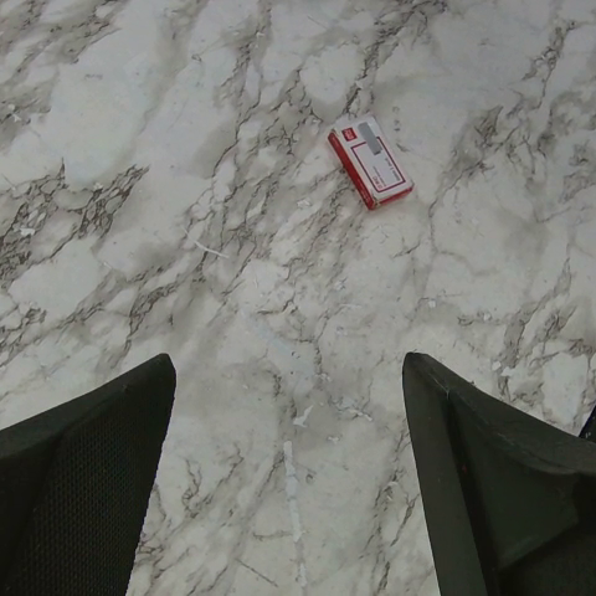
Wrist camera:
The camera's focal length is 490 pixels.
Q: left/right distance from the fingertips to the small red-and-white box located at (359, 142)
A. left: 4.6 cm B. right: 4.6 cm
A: B
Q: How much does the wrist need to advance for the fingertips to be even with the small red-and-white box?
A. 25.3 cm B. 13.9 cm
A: A
